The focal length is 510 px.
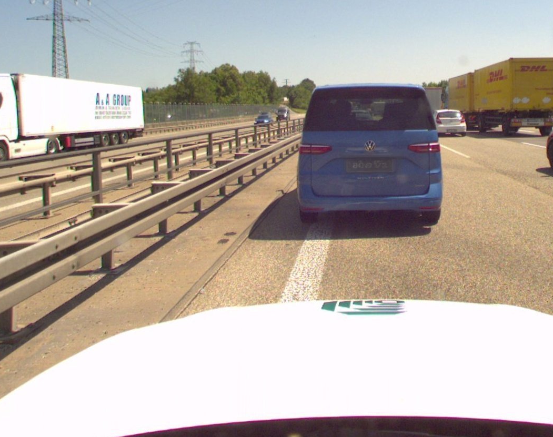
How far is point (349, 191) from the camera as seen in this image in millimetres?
6242

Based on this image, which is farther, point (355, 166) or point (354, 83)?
point (354, 83)

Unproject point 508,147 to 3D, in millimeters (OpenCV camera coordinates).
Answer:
(8700, -2491, 17964)

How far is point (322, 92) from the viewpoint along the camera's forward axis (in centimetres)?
609

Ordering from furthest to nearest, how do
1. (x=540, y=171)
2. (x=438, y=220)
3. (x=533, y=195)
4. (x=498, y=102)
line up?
(x=498, y=102), (x=540, y=171), (x=533, y=195), (x=438, y=220)

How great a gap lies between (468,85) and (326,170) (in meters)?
30.2

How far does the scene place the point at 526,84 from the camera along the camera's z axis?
23717 millimetres

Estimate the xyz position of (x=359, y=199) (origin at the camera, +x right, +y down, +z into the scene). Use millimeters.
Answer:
(1018, -228, 6147)

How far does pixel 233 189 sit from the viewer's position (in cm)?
972

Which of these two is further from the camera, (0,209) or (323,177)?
(0,209)

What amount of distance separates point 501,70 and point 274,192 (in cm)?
2123

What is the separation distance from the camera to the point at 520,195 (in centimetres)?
830

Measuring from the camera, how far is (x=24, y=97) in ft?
82.7

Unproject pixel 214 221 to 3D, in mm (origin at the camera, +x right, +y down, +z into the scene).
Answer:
(-768, -2, 7131)

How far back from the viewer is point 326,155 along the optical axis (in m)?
6.23

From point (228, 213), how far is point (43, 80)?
73.6 ft

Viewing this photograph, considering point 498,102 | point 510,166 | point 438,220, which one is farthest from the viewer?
point 498,102

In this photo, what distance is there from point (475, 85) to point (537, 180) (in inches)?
917

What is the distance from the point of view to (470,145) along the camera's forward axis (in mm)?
19320

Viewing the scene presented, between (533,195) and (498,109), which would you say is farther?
(498,109)

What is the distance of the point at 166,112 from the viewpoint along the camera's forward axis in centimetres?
6518

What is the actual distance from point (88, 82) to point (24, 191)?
24.6 m

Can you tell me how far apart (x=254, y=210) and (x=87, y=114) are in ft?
84.1
